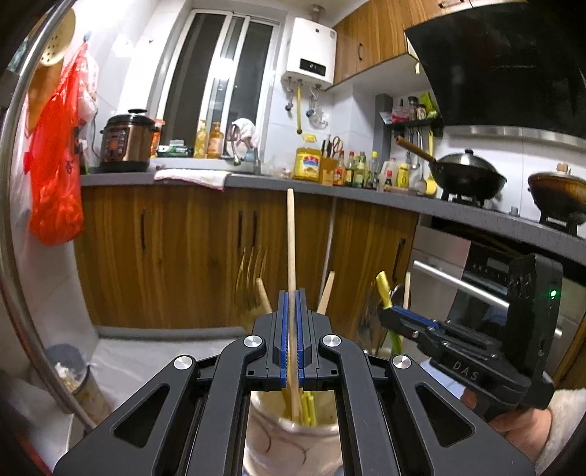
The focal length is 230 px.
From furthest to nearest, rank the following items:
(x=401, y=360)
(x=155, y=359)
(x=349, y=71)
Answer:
1. (x=349, y=71)
2. (x=155, y=359)
3. (x=401, y=360)

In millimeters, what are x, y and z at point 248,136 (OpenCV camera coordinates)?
(-252, -594, 1151)

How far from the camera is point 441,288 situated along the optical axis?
1.754ft

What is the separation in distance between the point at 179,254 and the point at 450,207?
954 millimetres

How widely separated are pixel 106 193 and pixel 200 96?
1045mm

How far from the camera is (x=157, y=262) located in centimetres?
80.4

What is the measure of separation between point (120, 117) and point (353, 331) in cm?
141.3

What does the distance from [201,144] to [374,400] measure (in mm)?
1498

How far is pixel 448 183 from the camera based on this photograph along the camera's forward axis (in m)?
0.70

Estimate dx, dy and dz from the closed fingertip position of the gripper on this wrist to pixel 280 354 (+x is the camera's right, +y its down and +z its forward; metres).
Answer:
(-0.005, 0.008, -0.053)

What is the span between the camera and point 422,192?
1.13 meters

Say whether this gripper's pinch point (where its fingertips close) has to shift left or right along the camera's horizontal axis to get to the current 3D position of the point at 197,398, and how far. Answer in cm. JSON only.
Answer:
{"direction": "left", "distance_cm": 3.3}

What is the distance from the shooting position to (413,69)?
81.7cm

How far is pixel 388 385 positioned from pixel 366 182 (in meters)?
1.36

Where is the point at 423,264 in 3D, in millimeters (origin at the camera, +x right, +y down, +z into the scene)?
(368, 64, 560)

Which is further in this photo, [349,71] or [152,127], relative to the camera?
[349,71]

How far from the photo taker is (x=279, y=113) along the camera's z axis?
1368mm

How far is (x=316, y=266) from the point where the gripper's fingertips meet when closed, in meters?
0.99

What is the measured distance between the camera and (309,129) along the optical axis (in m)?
1.46

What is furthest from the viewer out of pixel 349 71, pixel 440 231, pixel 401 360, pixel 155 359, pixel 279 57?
pixel 279 57

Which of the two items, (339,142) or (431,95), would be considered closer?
(431,95)

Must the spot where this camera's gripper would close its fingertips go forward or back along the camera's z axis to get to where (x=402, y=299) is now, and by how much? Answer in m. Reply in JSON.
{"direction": "forward", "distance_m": 0.081}

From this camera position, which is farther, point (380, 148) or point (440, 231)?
point (380, 148)

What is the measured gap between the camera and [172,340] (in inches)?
36.83

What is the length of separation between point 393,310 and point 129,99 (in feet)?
5.01

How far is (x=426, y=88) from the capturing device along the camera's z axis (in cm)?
94.7

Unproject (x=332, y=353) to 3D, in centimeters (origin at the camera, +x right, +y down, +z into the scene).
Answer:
(1.4, 4.1, 7.5)
